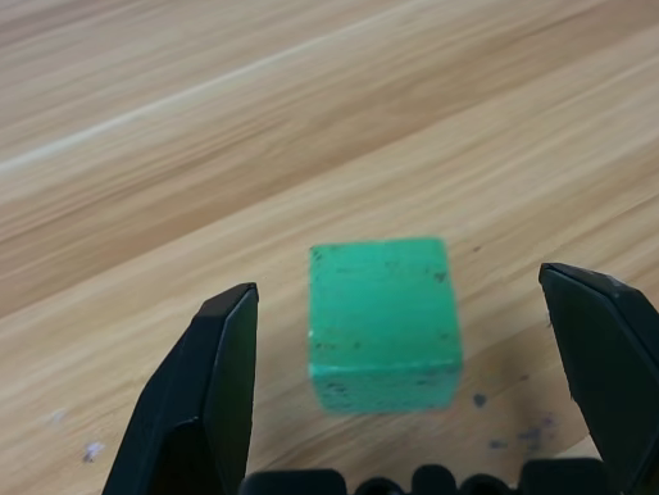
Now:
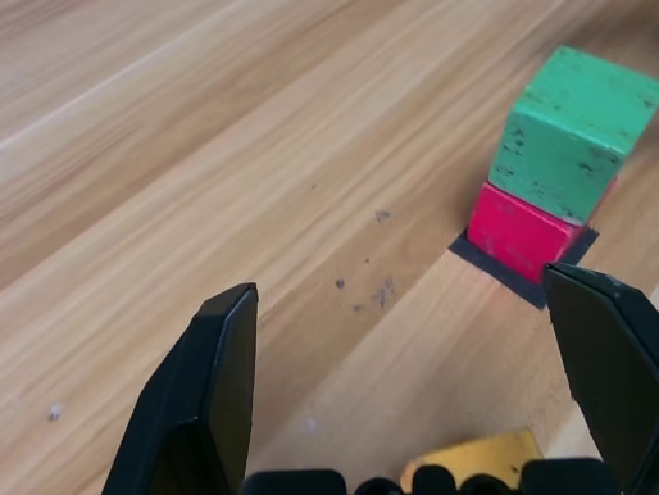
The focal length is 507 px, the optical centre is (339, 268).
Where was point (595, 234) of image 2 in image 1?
out of view
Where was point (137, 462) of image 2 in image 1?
on the gripper
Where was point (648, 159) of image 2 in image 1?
out of view
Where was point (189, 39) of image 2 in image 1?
[371, 26]
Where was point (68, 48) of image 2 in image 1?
[239, 15]
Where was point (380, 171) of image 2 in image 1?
[573, 249]
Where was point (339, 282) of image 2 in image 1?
[479, 396]
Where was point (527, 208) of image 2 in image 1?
out of view
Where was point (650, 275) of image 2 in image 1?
out of view
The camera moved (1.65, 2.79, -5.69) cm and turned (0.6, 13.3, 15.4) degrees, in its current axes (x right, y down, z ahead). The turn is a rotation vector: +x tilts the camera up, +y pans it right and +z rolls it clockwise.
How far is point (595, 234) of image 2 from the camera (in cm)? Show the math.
Same point in image 1: out of view, so can't triangulate
Depth ≈ 23.4 cm
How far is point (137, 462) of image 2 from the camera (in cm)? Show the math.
Same point in image 1: it moves with the camera, so can't triangulate
Depth ≈ 6.8 cm
